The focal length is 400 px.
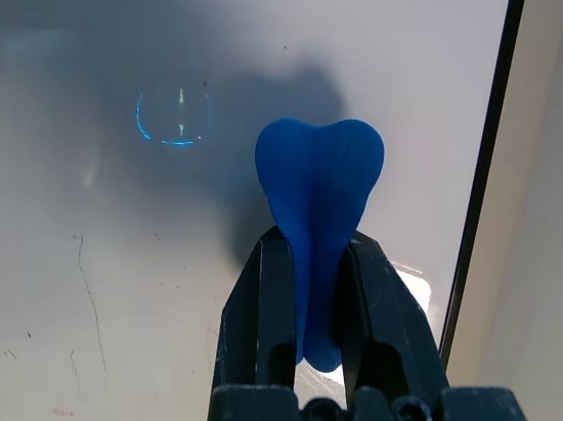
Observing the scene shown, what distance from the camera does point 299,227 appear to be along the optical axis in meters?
0.108

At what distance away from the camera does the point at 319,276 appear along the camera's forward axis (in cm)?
10.9

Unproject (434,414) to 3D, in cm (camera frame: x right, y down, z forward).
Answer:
(2.4, 3.2, 6.3)

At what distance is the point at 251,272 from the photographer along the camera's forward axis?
9.7 centimetres

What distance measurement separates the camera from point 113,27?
4.21 inches

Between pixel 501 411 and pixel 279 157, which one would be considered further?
pixel 279 157

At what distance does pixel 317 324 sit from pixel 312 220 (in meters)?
0.029

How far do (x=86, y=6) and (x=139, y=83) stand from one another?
0.88 inches

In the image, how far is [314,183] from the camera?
10.7 centimetres

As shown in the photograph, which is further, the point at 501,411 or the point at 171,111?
the point at 171,111

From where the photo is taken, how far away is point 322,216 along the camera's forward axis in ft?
0.353

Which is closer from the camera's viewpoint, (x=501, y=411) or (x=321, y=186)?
(x=501, y=411)

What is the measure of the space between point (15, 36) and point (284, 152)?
0.240 ft

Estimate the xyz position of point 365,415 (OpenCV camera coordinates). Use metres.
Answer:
(0.013, 0.031, 0.060)

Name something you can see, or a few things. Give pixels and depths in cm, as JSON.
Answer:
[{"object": "blue eraser", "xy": [320, 173], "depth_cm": 10.6}]

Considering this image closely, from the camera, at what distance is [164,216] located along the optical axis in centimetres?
13.0

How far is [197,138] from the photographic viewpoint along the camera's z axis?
0.413 ft
